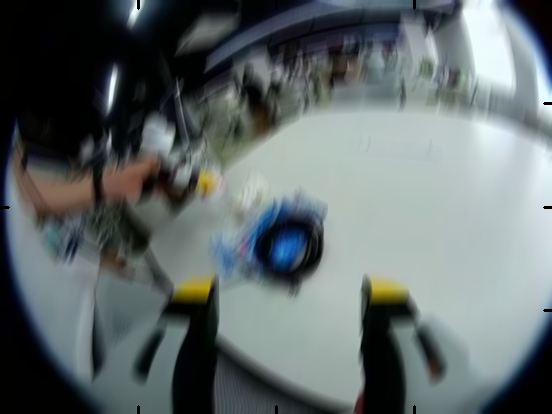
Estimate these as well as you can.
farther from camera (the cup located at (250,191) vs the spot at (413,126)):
The spot at (413,126)
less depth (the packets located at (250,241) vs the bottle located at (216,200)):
The packets
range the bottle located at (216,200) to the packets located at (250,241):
13.9cm
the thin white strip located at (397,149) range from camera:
43.3cm
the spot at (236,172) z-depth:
62.3cm
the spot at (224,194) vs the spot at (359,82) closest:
The spot at (224,194)
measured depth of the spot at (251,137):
389.2cm
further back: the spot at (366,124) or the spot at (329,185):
The spot at (366,124)
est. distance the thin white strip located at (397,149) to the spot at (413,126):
24.6cm
